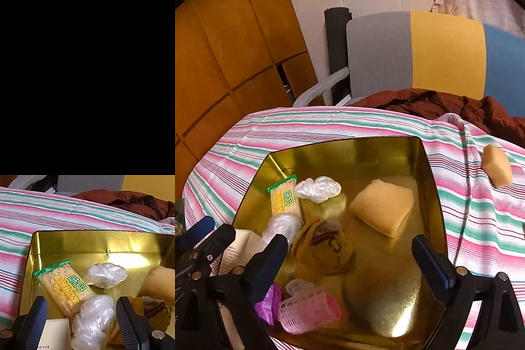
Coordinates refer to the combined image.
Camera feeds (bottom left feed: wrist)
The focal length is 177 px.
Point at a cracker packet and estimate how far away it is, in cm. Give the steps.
Pixel: (67, 288)
Opposite edges: (52, 299), (79, 275)
Size in pixels = √((79 - 52)² + (299 - 275)²) = 36 px
True size ≈ 5.2 cm
Depth = focal length · true size / size in pixels = 177 · 5.2 / 36 = 25.6 cm
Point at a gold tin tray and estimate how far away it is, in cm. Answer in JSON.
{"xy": [108, 242], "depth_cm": 31.6}
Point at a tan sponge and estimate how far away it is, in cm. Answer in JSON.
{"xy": [165, 283], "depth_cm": 24.3}
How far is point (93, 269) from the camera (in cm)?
24.8
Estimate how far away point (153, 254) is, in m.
0.34
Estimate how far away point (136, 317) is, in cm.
9.1
